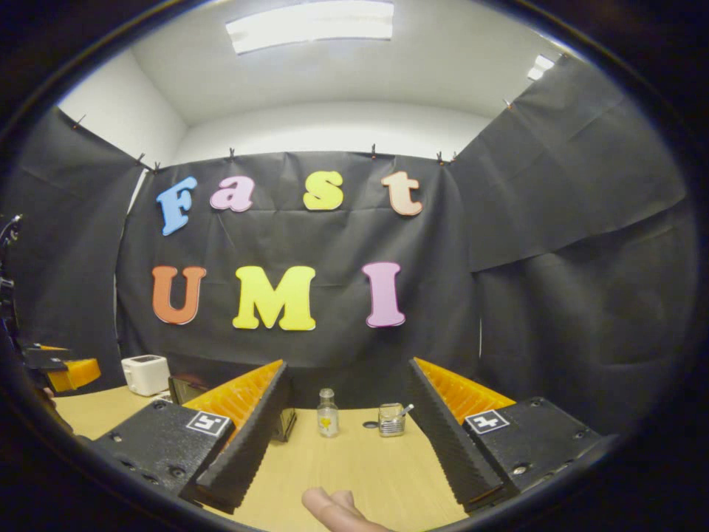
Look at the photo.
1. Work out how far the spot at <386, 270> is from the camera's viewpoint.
104.4 cm, roughly.
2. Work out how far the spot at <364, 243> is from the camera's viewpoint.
107.4 cm, roughly.
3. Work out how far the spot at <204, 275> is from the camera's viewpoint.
93.2 cm, roughly.
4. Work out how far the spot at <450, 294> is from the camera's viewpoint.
103.3 cm, roughly.
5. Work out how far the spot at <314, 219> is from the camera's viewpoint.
109.8 cm, roughly.
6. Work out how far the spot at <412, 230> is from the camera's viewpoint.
111.0 cm, roughly.
